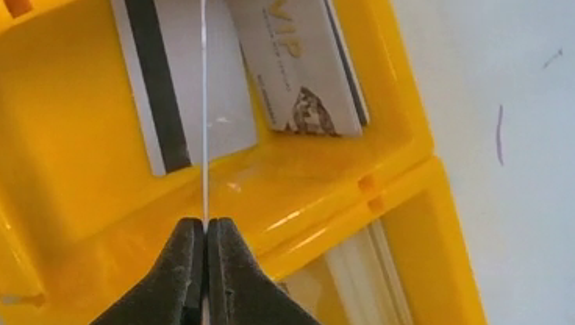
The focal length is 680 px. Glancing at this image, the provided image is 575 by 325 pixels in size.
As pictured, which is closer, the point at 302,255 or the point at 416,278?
the point at 302,255

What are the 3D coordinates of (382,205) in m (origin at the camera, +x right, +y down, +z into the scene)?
(0.035, 0.017, 0.268)

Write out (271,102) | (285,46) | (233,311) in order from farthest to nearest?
(271,102), (285,46), (233,311)

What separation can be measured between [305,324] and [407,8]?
0.768 feet

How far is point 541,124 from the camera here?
311 mm

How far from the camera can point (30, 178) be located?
276 millimetres

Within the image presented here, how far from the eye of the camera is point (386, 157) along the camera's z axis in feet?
0.877

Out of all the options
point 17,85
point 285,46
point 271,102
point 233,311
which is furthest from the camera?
point 271,102

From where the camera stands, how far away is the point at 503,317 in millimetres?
366

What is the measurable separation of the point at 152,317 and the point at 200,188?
219 millimetres

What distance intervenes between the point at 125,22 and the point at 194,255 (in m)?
0.190

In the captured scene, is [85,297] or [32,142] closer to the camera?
[85,297]

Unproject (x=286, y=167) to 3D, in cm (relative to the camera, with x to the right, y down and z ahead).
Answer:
(-0.1, 0.2, 29.0)

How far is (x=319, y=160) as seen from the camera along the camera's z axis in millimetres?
286

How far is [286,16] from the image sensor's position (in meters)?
0.278

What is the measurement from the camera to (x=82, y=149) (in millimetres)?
284

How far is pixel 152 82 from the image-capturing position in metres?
0.293

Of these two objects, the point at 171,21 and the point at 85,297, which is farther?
the point at 171,21

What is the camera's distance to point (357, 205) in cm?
26.3

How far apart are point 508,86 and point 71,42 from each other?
18.9 centimetres

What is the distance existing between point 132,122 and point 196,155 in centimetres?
3.4

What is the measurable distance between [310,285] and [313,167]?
0.210 feet

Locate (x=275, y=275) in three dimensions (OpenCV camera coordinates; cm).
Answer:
(-0.5, 4.2, 25.0)
